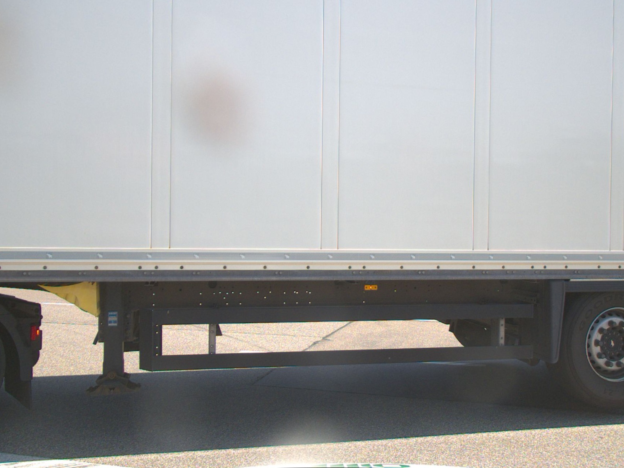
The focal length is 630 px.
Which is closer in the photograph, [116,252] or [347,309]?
[116,252]

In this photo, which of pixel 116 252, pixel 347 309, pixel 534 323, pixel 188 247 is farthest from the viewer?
pixel 347 309

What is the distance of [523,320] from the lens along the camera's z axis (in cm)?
556

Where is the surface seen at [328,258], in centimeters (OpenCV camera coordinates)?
(12, 17, 464)

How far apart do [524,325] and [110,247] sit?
3.48 meters

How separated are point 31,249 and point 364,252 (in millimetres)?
2410

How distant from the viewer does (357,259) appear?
470cm

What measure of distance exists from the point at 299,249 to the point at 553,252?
6.70 feet

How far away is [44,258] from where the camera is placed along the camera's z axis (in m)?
4.30

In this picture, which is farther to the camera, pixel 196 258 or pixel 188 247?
pixel 188 247

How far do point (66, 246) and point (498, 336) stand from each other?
15.7 ft

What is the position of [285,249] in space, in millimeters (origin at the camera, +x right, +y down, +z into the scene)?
(-204, 114, 4909)

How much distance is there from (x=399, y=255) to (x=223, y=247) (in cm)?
135

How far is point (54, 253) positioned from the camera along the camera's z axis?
14.1 feet

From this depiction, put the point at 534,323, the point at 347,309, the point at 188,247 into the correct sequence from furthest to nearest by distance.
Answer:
the point at 347,309 > the point at 534,323 > the point at 188,247

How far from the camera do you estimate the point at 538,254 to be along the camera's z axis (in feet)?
16.2

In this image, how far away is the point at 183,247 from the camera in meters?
4.77

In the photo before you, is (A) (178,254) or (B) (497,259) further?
(B) (497,259)

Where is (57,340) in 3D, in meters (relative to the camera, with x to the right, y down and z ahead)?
(-1.83, 0.73, 4.60)

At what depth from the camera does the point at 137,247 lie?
473 cm

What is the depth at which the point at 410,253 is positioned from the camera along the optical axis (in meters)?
4.75

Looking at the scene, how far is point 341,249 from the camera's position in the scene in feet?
16.4

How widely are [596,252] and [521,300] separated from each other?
2.37ft
